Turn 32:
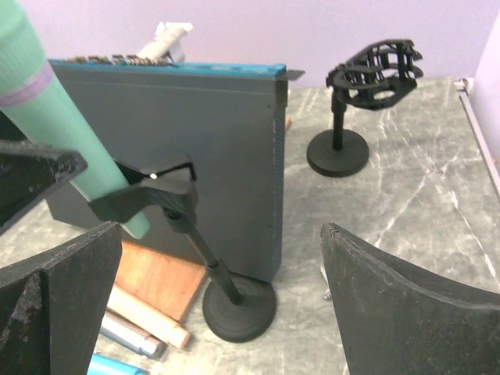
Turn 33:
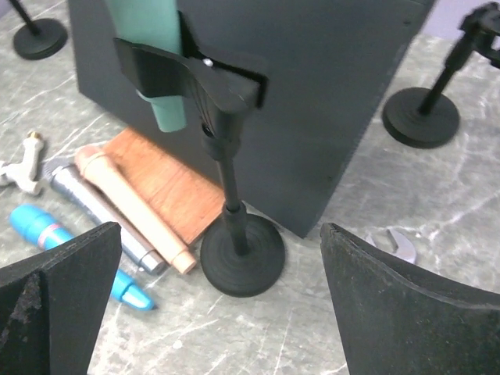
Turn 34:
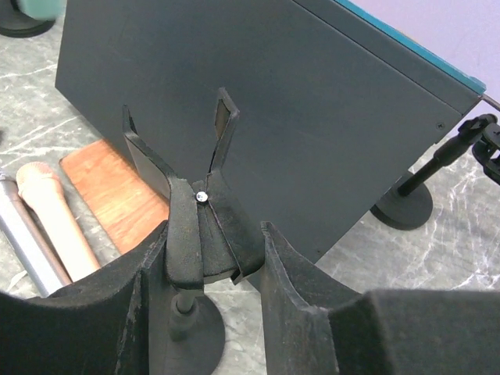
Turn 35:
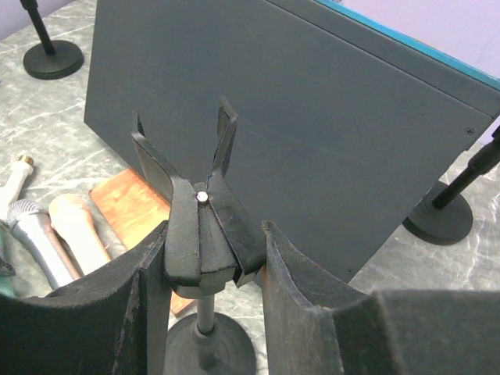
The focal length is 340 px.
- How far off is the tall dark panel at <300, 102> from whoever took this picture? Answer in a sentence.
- That's 302 mm.
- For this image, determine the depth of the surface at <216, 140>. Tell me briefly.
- Approximately 371 mm.
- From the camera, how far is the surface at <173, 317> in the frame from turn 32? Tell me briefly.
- About 497 mm from the camera.
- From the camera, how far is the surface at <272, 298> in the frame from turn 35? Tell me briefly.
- Roughly 96 mm.
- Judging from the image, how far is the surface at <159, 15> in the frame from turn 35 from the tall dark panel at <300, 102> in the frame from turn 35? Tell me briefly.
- approx 196 mm
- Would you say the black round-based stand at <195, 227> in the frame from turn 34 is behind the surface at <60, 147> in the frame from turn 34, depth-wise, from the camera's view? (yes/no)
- no
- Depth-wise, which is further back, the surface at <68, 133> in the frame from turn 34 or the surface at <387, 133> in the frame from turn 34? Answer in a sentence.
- The surface at <68, 133> in the frame from turn 34 is more distant.
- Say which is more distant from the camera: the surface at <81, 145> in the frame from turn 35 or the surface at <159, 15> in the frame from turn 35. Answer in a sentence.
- It's the surface at <81, 145> in the frame from turn 35.
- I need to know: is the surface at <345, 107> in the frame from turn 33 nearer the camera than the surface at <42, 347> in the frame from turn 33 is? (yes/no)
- no
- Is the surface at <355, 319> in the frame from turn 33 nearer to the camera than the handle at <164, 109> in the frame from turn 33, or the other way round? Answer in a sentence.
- The surface at <355, 319> in the frame from turn 33 is closer to the camera.
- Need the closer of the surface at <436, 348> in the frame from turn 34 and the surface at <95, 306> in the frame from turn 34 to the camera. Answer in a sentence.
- The closer one is the surface at <436, 348> in the frame from turn 34.
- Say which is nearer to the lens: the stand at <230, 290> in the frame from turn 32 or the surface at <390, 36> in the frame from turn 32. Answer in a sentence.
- That would be the stand at <230, 290> in the frame from turn 32.
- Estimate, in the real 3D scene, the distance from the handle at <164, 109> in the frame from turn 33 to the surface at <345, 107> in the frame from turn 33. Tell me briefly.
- approx 176 mm
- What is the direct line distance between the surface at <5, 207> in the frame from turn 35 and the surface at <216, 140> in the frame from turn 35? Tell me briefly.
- Estimated: 312 mm.
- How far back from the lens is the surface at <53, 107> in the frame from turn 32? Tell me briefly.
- Approximately 177 mm.
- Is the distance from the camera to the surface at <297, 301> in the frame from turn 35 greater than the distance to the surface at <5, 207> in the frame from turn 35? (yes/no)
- no
